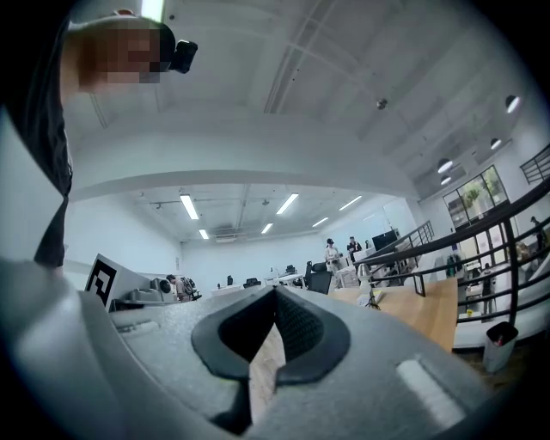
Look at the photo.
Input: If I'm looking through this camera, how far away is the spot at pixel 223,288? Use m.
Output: 3.81 m
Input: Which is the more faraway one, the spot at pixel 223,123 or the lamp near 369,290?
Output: The spot at pixel 223,123
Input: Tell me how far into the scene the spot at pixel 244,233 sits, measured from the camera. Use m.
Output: 6.02 m
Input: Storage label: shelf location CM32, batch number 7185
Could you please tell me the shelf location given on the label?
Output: CM32
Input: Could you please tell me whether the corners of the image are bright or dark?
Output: The corners of the image are dark, as the round wide-angle view fades to black there.
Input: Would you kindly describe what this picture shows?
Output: A fisheye view from a gripper shows a large white-walled room with desks, chairs, a curved railing and a few people, with someone close by on the left whose face is pixelated.
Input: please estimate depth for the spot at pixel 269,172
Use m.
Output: 1.30 m
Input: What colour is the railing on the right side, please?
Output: The railing is black.
